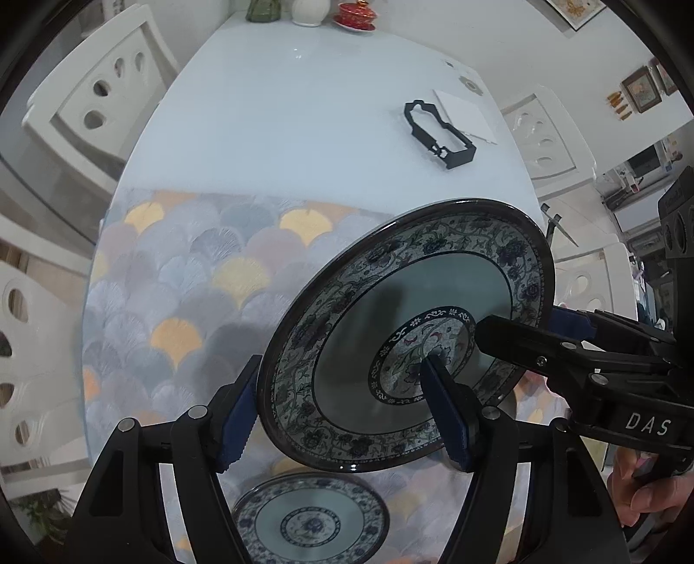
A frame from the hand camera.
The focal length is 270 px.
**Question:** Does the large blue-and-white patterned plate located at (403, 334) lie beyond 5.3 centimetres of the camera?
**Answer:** Yes.

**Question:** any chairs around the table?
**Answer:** Yes, white ones

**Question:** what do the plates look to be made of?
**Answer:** Glazed ceramic

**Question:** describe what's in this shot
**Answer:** A black gripper with a large floral-patterned plate between its jaws, above a white table with a scallop-patterned mat, another patterned plate and white chairs around it.

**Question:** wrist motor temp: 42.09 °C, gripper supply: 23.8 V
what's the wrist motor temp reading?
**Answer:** The wrist motor temp is 42.09 °C.

